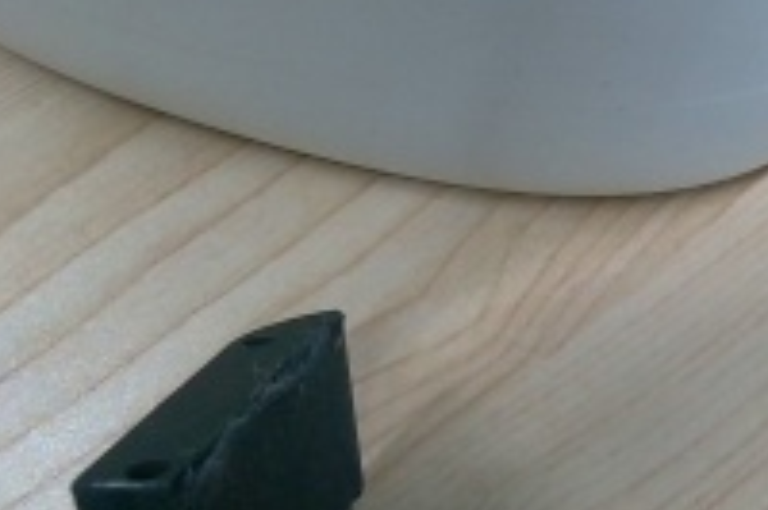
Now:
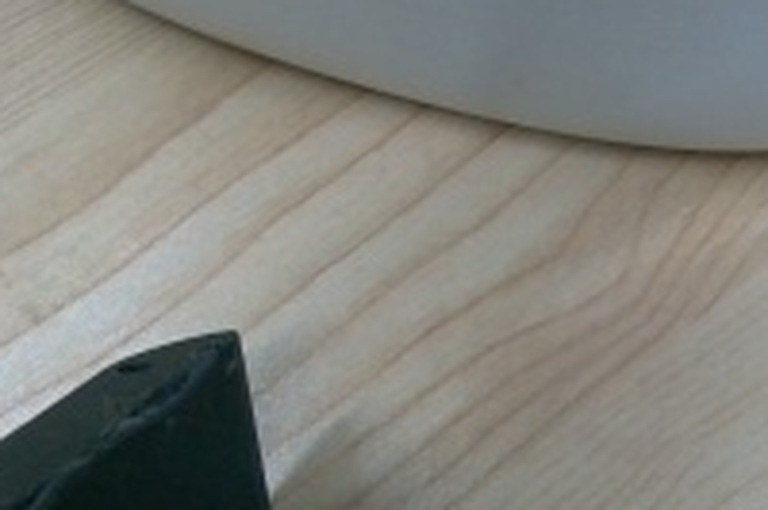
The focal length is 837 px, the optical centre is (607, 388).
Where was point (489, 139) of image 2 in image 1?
[363, 187]
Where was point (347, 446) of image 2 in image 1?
hidden
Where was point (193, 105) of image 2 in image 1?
[84, 155]
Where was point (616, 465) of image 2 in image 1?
[464, 495]
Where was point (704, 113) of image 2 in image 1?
[554, 160]
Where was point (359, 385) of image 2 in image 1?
hidden
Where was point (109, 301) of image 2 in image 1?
out of view
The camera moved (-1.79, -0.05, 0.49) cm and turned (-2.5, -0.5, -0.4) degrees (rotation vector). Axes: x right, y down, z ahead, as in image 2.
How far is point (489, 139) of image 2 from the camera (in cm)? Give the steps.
Same point in image 1: (363, 187)
Lens distortion: small
Without the rotation = (363, 187) rotated by (2.5, 0.5, 0.4) degrees = (370, 147)
Disparity in x = 370 − 489 = -119 px
Pixels from centre = 370 − 607 = -237 px
Depth = (focal length × move right − pixels from centre × move ahead) ÷ disparity = (837 × (-1.79) − (-237) × 0.49) ÷ (-119) = (-1498.23 − (-116.13)) ÷ (-119) = -1382.1 ÷ (-119) = 11.6 cm
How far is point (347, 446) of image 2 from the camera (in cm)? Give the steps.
Same point in image 1: hidden, so can't triangulate
Depth by eye ≈ 9.9 cm
